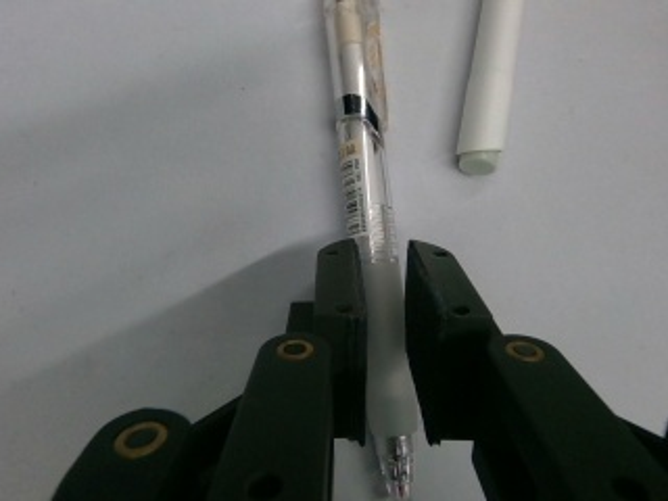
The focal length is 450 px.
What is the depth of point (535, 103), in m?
0.146
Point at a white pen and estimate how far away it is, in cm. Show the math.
Pixel: (481, 130)
Edges: (468, 83), (509, 89)
Apparent size = √((509 - 468)² + (89 - 83)²) = 41 px
Real size ≈ 1.2 cm
Distance = focal length × real size / apparent size = 450 × 1.2 / 41 = 13.2 cm
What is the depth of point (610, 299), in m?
0.139
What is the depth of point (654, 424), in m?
0.134
